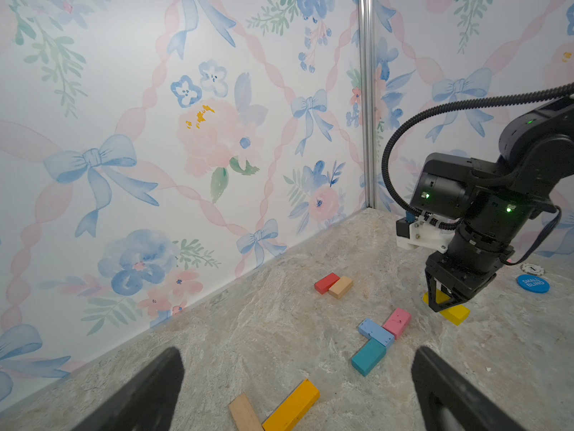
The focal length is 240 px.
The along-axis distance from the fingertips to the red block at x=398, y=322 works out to 0.265 meters.
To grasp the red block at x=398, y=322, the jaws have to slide right.
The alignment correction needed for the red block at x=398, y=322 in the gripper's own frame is 0.190 meters to the right and 0.284 meters down.
